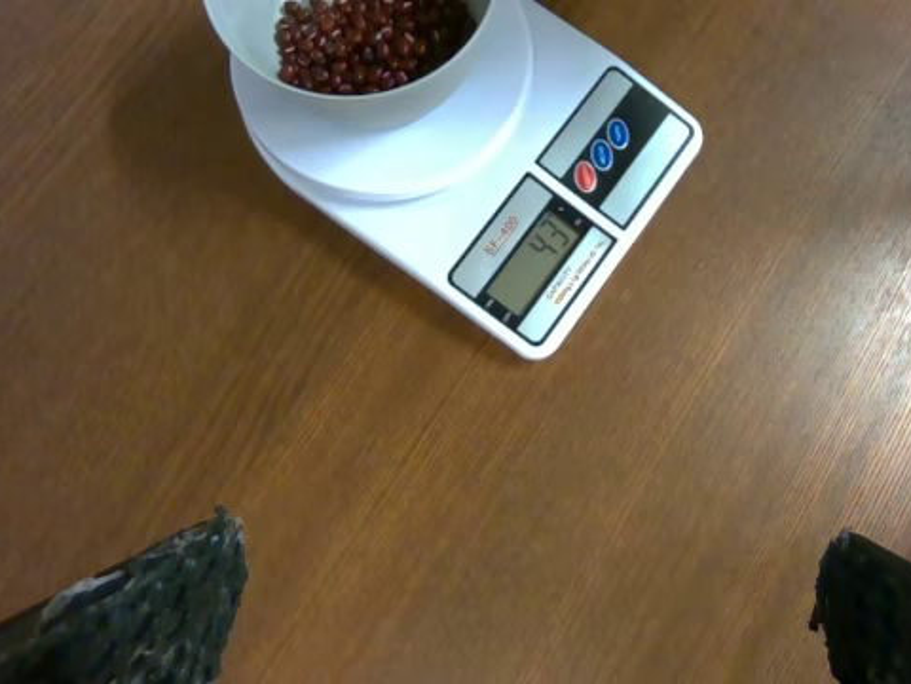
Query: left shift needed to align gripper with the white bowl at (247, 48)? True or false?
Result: True.
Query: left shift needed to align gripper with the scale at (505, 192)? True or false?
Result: True.
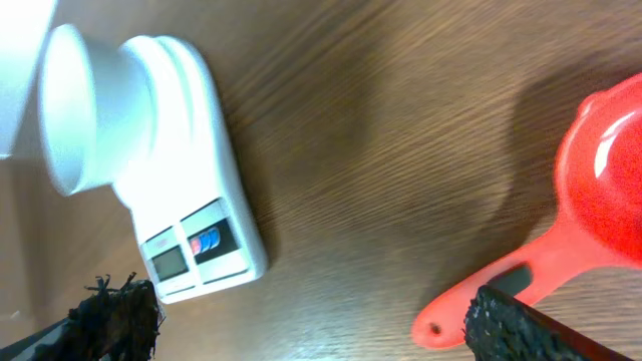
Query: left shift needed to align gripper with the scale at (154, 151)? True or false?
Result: True.
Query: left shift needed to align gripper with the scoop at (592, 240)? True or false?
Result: False.
